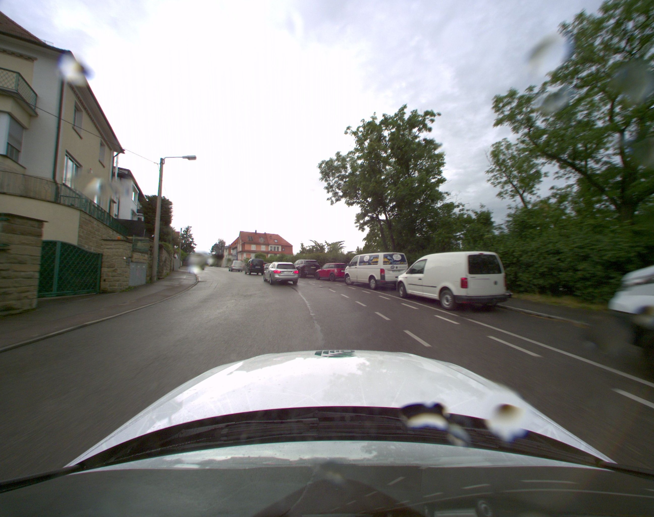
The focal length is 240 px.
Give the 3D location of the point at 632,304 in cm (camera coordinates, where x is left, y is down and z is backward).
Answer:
(-392, 61, -319)

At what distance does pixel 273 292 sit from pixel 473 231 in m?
10.3

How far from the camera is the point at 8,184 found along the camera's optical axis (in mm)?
11476

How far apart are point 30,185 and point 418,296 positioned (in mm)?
19972

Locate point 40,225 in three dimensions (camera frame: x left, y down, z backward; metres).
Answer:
(9.04, -0.95, -7.59)

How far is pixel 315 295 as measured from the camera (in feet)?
35.7

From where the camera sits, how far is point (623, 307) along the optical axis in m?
3.27

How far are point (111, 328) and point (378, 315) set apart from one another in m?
6.84

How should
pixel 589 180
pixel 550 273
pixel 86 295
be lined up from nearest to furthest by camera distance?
1. pixel 550 273
2. pixel 86 295
3. pixel 589 180

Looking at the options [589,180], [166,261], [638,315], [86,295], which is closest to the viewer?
[638,315]

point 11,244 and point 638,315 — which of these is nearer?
point 638,315

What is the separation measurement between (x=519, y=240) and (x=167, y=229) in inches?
1117

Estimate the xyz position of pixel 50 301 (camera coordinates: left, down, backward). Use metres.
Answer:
(10.13, 1.57, -8.83)

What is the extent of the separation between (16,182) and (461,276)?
66.1 feet

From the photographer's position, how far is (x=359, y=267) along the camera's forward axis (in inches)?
569

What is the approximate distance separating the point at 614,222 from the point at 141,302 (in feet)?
61.3

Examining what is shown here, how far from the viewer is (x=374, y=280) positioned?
13.0m

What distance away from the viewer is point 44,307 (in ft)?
25.7

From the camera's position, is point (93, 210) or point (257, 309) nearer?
point (257, 309)

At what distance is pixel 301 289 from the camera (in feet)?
45.2

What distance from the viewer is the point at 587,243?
752 cm

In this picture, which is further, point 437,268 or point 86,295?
point 86,295

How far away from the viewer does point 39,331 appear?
5601 millimetres
